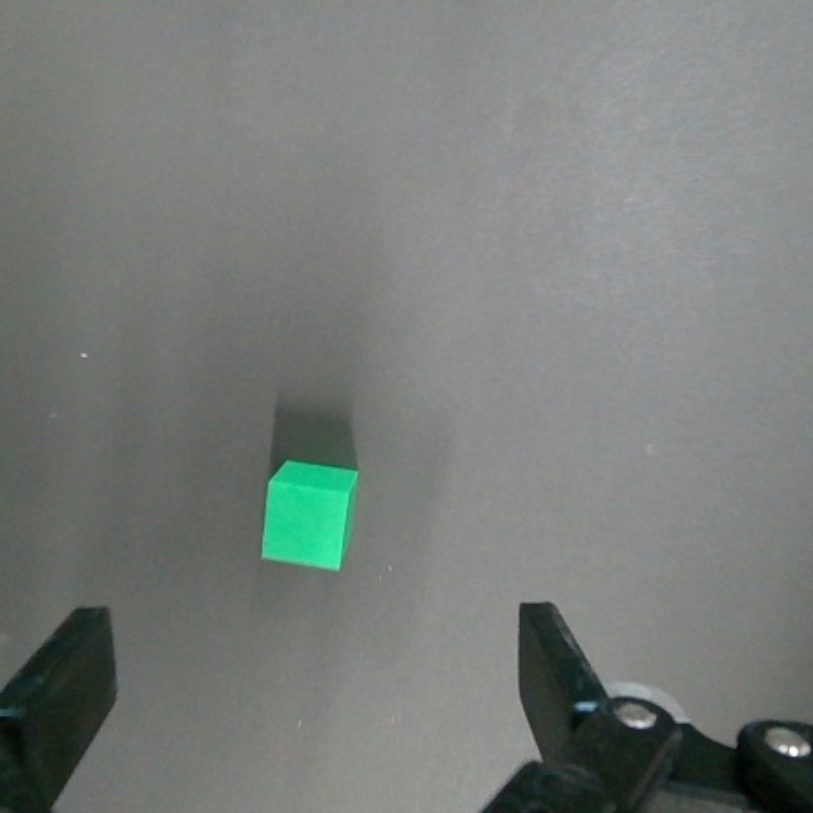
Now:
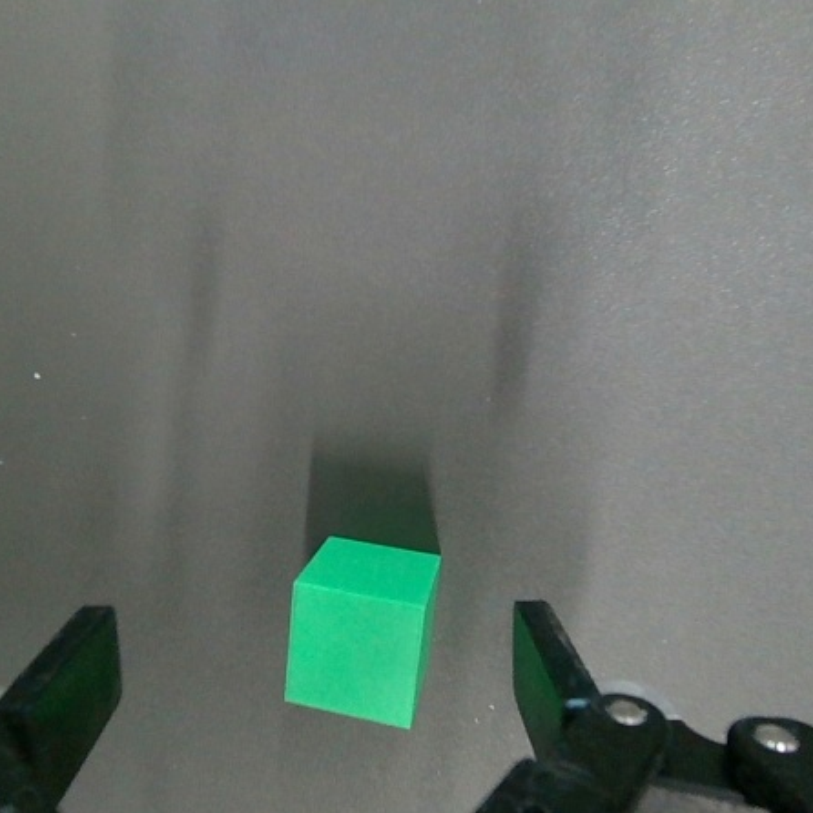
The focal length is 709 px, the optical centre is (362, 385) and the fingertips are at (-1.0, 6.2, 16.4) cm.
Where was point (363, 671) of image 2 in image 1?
[311, 536]
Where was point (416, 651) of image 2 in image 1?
[343, 522]
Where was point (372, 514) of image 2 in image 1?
[314, 444]
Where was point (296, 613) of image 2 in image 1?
[268, 502]
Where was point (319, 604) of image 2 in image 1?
[283, 495]
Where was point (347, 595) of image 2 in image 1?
[301, 489]
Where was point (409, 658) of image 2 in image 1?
[338, 527]
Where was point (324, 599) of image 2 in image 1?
[286, 492]
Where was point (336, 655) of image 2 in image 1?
[294, 527]
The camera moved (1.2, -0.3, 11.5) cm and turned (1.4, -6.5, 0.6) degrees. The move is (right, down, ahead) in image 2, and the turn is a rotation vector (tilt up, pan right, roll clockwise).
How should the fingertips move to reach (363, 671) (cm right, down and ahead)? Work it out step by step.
In image 1: (311, 536)
Lens distortion: small
With the camera's turn undone = (311, 536) rotated by (-1.4, 6.5, -0.6) degrees = (393, 554)
Shift in y = 554 - 671 = -117 px
Pixels from centre = 554 - 385 = 169 px
Depth = (focal length * move down - pixels from centre * move ahead) / shift = (709 * (-0.3) - 169 * 11.5) / (-117) = (-212.7 - 1943.5) / (-117) = -2156.2 / (-117) = 18.4 cm
Right of the camera = (x - centre x) * depth / focal length = (363 - 362) * 18.4 / 709 = 0.0 cm
Down from the camera = (y - centre y) * depth / focal length = (671 - 385) * 18.4 / 709 = 7.4 cm
Offset = (right, down, depth) - fingertips = (0.0, 7.4, 18.4) - (-1.0, 6.2, 16.4) = (1.0, 1.2, 2.0) cm
Between the fingers? no
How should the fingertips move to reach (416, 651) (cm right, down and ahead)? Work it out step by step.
In image 1: (343, 522)
Lens distortion: small
With the camera's turn undone = (343, 522) rotated by (-1.4, 6.5, -0.6) degrees = (425, 540)
Shift in y = 540 - 651 = -111 px
Pixels from centre = 540 - 385 = 155 px
Depth = (focal length * move down - pixels from centre * move ahead) / shift = (709 * (-0.3) - 155 * 11.5) / (-111) = (-212.7 - 1782.5) / (-111) = -1995.2 / (-111) = 18.0 cm
Right of the camera = (x - centre x) * depth / focal length = (416 - 362) * 18.0 / 709 = 1.4 cm
Down from the camera = (y - centre y) * depth / focal length = (651 - 385) * 18.0 / 709 = 6.8 cm
Offset = (right, down, depth) - fingertips = (1.4, 6.8, 18.0) - (-1.0, 6.2, 16.4) = (2.4, 0.6, 1.6) cm
Between the fingers? maybe
